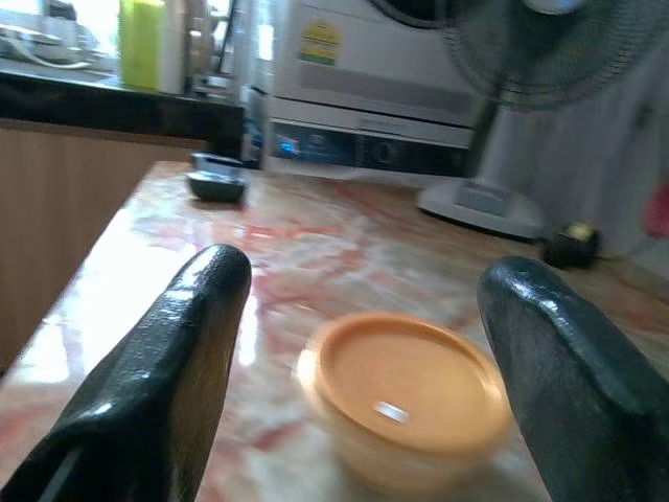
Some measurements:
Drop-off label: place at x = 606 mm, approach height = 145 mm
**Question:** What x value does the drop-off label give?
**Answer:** The label gives an x value of 606 mm.

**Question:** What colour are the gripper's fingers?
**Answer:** The gripper's fingers are black.

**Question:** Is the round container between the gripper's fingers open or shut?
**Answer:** The container is shut with its lid on.

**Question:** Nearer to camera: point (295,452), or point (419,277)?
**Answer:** Point (295,452).

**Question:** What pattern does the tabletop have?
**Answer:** Marble-like, with reddish veins

